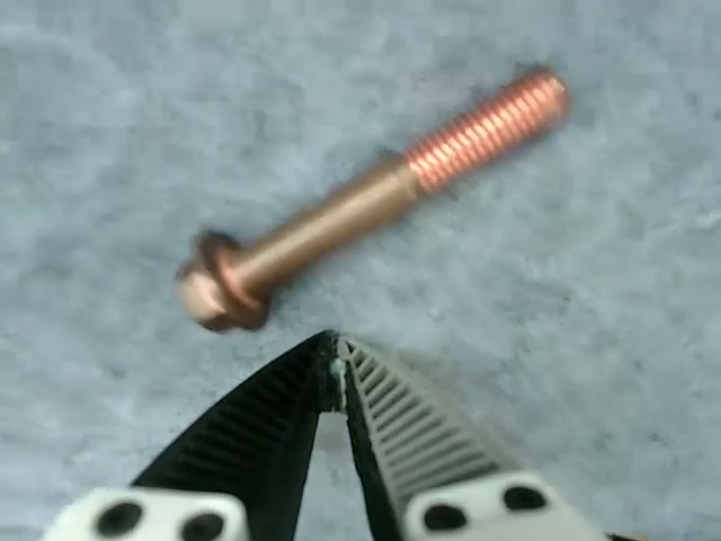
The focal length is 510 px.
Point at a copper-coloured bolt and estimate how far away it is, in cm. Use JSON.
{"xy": [361, 214], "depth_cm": 9.7}
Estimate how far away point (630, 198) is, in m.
0.102
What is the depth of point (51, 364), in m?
0.120
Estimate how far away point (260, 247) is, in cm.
10.1
